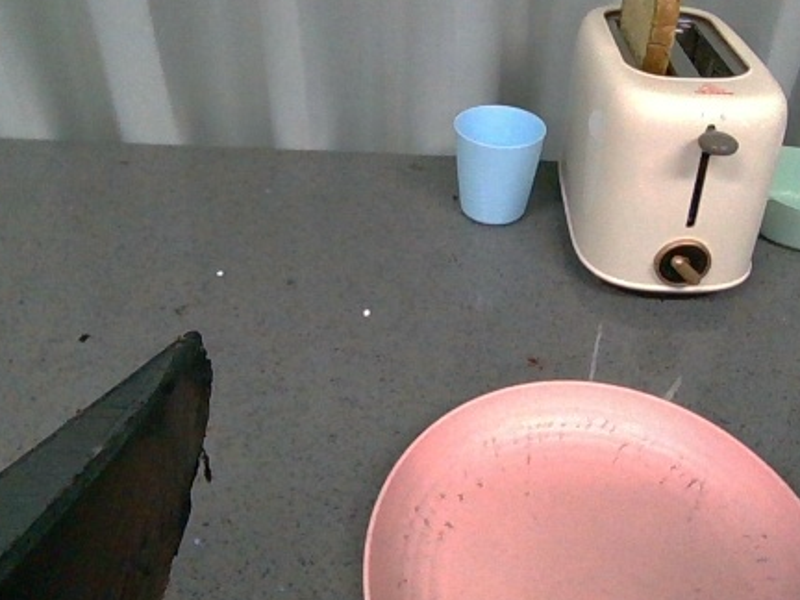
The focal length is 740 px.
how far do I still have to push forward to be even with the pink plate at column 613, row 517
0.185m.
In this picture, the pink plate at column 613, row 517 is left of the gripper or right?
Right.
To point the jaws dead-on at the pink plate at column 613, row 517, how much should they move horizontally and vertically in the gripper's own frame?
Right by 0.083m / down by 0.279m.
